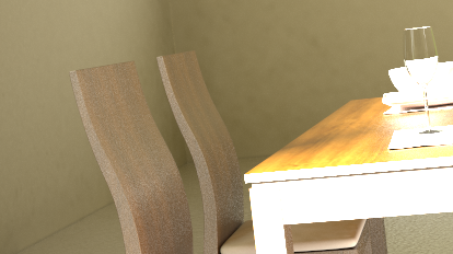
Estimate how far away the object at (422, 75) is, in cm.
214.5
